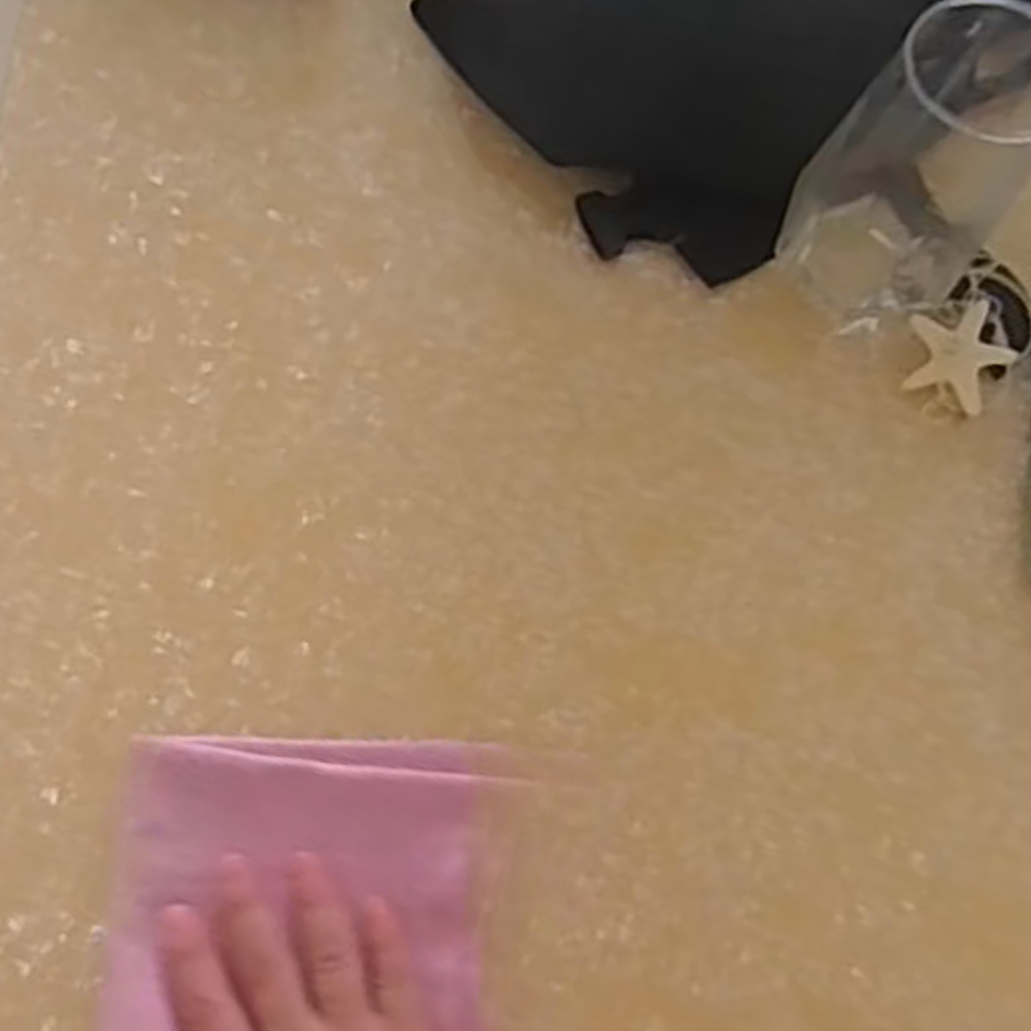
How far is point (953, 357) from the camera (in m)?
0.55
